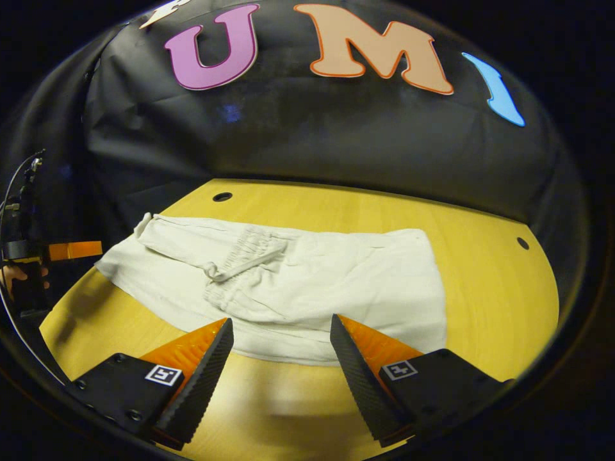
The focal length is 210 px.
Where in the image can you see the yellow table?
(483, 301)

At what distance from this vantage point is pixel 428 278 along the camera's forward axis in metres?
0.22

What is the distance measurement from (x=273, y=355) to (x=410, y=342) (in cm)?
14.9

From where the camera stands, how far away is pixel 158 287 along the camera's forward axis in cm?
25.8

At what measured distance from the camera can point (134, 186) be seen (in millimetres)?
609

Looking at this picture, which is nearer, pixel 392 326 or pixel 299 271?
pixel 392 326

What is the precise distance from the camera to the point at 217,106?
1.477 ft

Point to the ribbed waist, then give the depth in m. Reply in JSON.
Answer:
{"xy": [246, 253], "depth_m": 0.265}

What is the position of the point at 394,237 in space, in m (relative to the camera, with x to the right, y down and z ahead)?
(0.147, 0.012, 0.323)

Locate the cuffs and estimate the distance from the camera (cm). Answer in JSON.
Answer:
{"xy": [147, 224], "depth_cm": 34.7}

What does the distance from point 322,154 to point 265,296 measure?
439 millimetres

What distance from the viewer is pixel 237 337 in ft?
0.65

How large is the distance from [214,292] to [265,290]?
6.6 centimetres

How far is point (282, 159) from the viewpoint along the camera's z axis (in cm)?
55.5

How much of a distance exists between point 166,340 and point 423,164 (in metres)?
0.66

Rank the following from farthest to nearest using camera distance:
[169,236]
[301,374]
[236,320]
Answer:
[169,236], [236,320], [301,374]

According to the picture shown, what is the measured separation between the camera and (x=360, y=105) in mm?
395

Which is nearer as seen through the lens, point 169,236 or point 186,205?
point 169,236

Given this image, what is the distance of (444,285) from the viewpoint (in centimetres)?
27.2

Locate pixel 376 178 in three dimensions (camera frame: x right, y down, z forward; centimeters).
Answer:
(19.0, -15.9, 51.9)
